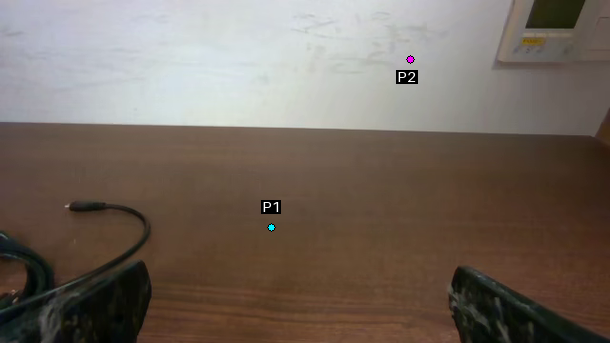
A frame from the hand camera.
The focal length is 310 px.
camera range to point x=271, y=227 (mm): 372
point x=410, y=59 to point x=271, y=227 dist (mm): 401
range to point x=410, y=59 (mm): 558
